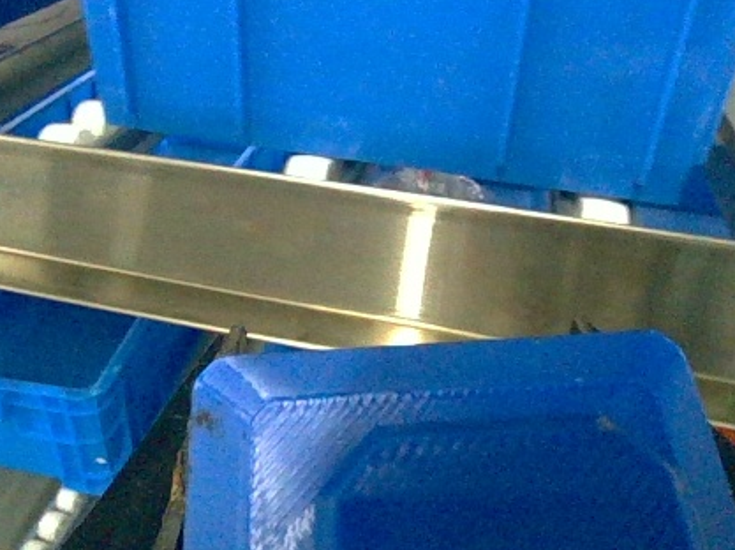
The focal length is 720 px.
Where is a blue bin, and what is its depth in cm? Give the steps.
Pixel: (543, 473)
Edges: (191, 469), (721, 469)
Apparent size = 721 − 191 = 530 px
Physical size ≈ 4.8 cm
Depth = focal length × physical size ÷ apparent size = 720 × 4.8 ÷ 530 = 6.5 cm
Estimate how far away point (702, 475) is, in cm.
6.2
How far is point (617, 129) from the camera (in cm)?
32.8
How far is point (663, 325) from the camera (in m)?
0.296
